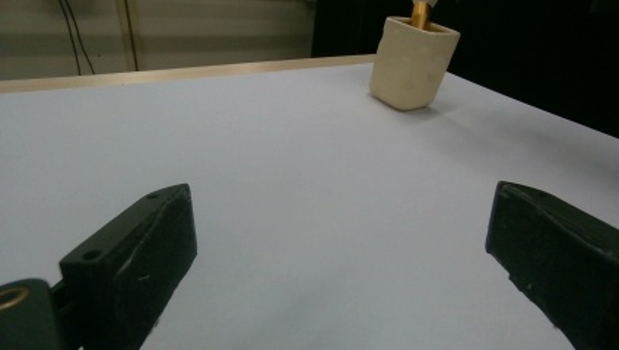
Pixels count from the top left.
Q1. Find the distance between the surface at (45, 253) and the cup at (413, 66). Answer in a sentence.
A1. My estimate is 414 mm.

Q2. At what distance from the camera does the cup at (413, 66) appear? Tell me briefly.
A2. Approximately 410 mm.

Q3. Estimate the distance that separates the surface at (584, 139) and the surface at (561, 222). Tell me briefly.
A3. Roughly 553 mm in a straight line.

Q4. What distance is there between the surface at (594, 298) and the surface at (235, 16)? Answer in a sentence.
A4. That's roughly 1751 mm.

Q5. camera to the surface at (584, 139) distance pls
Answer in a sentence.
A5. It's 480 mm away.

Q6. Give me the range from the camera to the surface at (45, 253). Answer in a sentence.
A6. It's roughly 189 mm from the lens.

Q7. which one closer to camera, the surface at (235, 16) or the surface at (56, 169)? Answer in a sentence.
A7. The surface at (56, 169) is closer.

